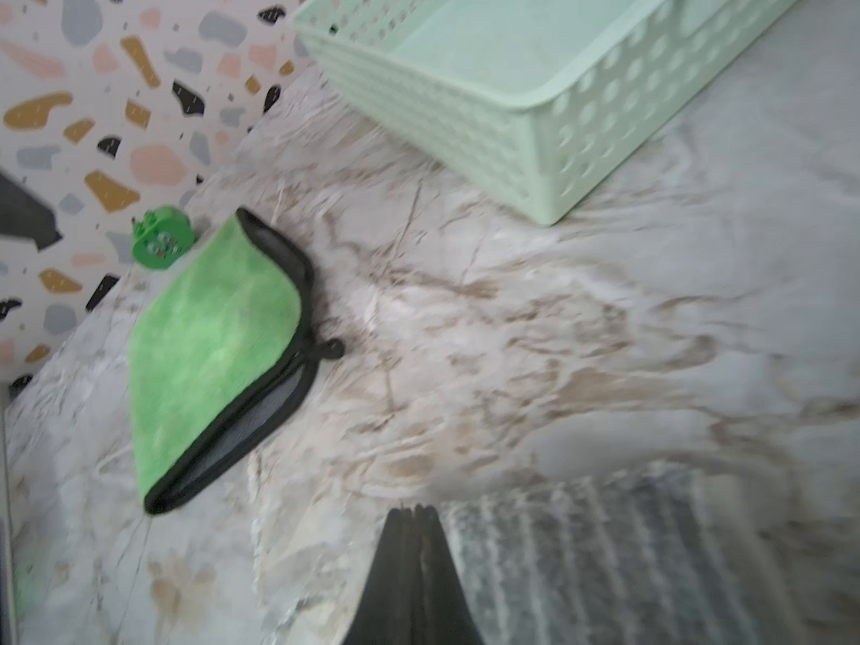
Prompt: How far to go forward till I'm level with the green cloth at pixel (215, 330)?
A. 83 millimeters B. 171 millimeters
Response: B

Prompt: Test item: indicate whether the green cloth is located left or right of the gripper.
A. right B. left
Response: B

